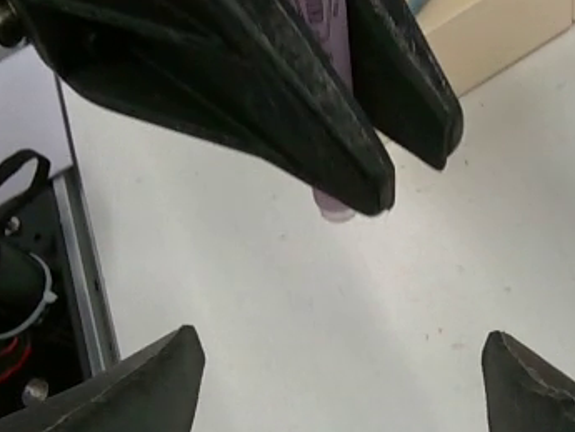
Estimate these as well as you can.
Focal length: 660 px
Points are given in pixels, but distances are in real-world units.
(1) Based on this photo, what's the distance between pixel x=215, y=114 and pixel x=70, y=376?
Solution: 36 cm
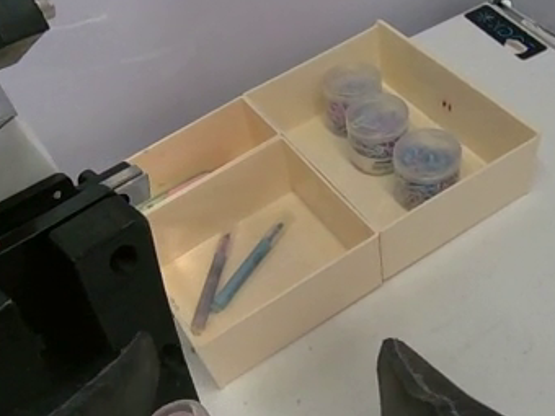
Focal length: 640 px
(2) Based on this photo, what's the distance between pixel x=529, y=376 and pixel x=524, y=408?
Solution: 3 cm
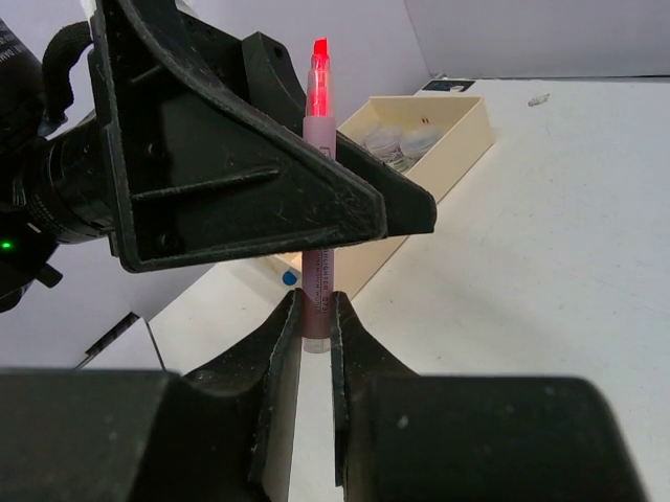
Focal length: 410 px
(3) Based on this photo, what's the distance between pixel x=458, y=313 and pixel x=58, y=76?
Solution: 36 cm
